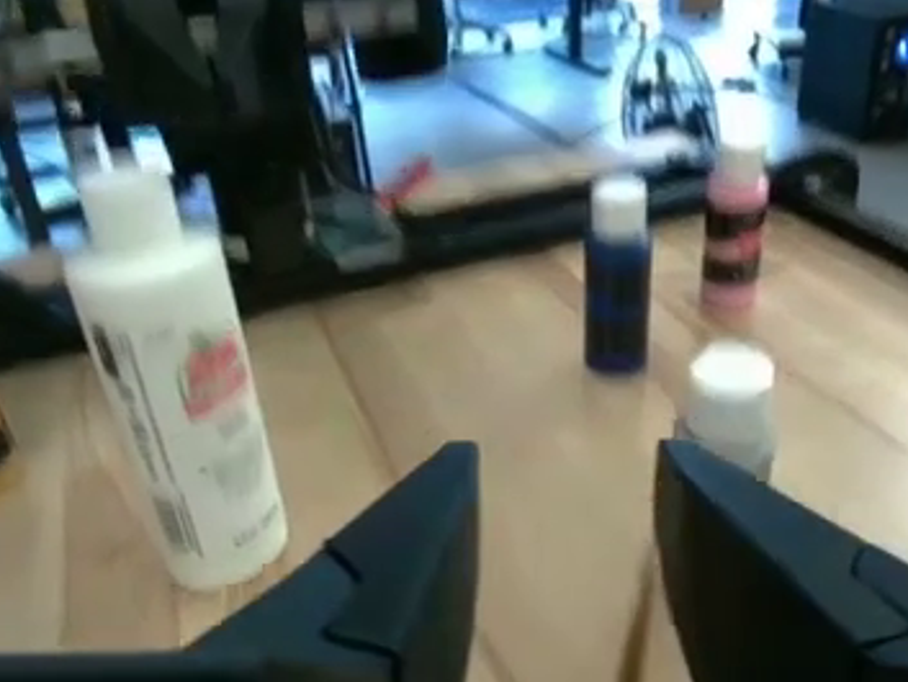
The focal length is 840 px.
<question>how should u move the fingers to reach the slim yellow-handled brush (side, height, depth)</question>
<answer>right 3.3 centimeters; down 14.8 centimeters; forward 13.3 centimeters</answer>
